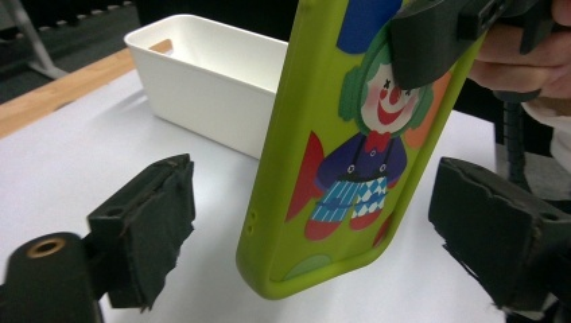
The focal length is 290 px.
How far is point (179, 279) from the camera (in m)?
0.224
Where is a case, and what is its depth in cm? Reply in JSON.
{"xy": [344, 147], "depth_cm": 7.7}
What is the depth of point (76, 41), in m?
1.780
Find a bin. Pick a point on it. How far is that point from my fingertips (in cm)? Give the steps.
Where the fingertips would meet: at (310, 181), depth ≈ 11.4 cm
Bin: at (208, 86), depth ≈ 27.4 cm
Ahead = object depth - fingertip depth = 27.4 - 11.4 = 16.0 cm
Right of the fingertips ≈ -8.2 cm
Down from the fingertips ≈ -7.8 cm
Distance = √(ahead² + right² + down²) = √(16.0² + (-8.2)² + (-7.8)²) = 19.6 cm
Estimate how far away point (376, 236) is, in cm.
11.4
